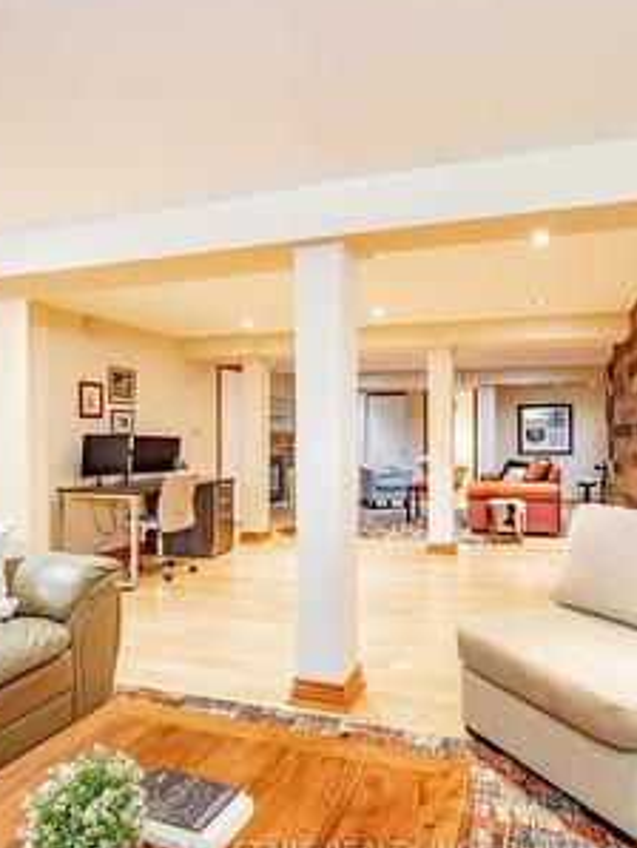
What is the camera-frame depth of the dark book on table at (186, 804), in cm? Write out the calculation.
Edges: (145, 776), (234, 798)
Physical span across the view ≈ 19.0 cm
Span in pixels = √((234 - 145)² + (798 - 776)²) = 92 px
Focal length ≈ 560 px
Depth = focal length · physical span / span in pixels = 560 · 19.0 / 92 = 115.7 cm
